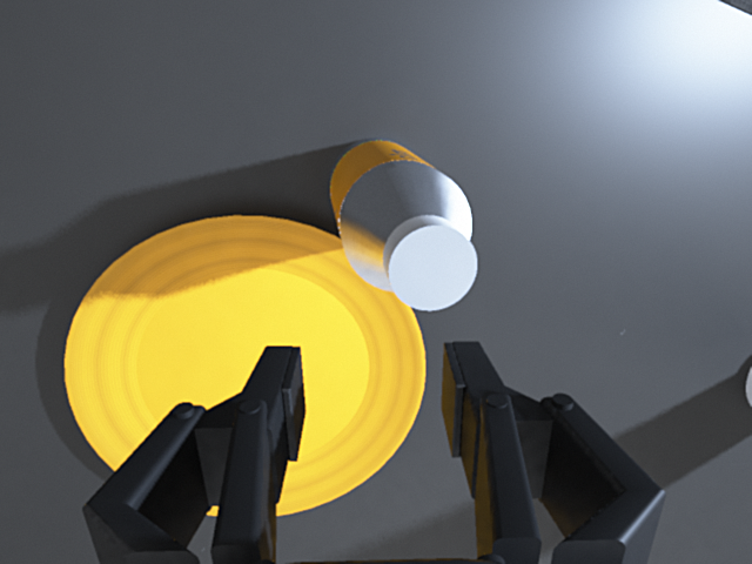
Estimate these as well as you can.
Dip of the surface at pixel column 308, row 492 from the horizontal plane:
23 deg
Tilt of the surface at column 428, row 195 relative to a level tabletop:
64 deg
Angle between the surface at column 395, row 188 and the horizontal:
64 deg
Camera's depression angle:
67 deg
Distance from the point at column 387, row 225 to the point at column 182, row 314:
18 centimeters
